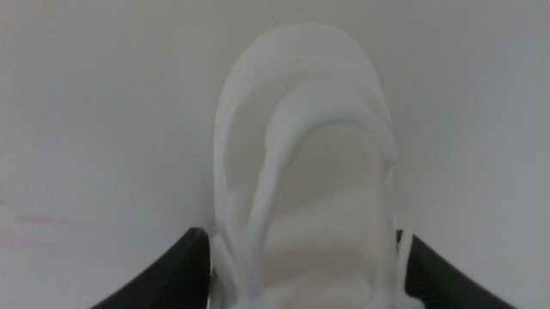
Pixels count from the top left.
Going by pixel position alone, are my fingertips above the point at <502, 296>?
Yes.
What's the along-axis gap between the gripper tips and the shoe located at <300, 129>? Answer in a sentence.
The fingertips would come level with the shoe located at <300, 129> after a forward move of 11 mm.
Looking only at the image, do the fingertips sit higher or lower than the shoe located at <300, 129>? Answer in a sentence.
The fingertips are lower in the image.
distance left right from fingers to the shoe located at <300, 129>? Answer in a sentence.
Compared with the fingertips, the shoe located at <300, 129> sits off to the side by 2 mm right.
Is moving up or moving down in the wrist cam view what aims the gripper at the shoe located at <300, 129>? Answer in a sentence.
In my own camera frame, to point at the shoe located at <300, 129> I have to go up.
